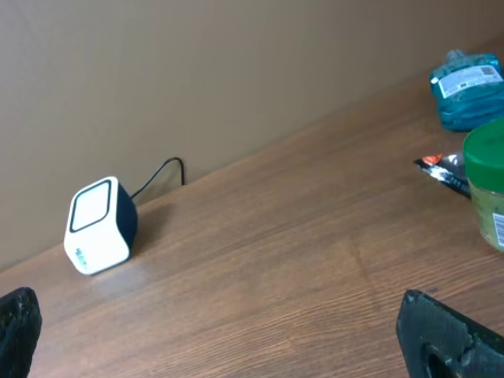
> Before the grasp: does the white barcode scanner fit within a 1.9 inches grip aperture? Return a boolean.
False
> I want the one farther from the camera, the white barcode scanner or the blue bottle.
The white barcode scanner.
